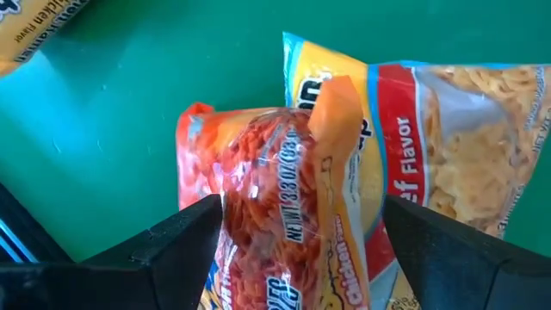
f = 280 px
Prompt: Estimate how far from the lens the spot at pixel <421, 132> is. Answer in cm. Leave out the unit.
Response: 11.4

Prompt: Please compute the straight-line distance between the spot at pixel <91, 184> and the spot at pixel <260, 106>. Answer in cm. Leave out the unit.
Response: 14.6

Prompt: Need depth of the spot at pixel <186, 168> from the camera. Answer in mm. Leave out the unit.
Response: 130

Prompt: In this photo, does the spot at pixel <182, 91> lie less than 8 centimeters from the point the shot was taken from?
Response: No

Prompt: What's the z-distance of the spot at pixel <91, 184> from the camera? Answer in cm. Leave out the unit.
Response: 20.9

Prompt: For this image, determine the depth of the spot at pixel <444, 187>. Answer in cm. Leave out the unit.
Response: 11.6

